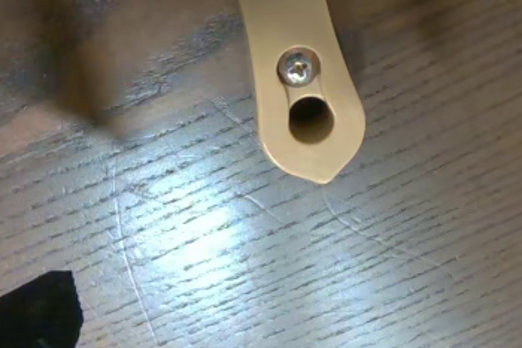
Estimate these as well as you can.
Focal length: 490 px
Prompt: How far past the fingertips, in the pointing direction, is the beige tool handle at x=312, y=121?
Response: 0.033 meters

Prompt: In the image from the wrist camera, what shift lines the gripper up on the beige tool handle at x=312, y=121?
Response: 0.001 meters right / 0.026 meters up

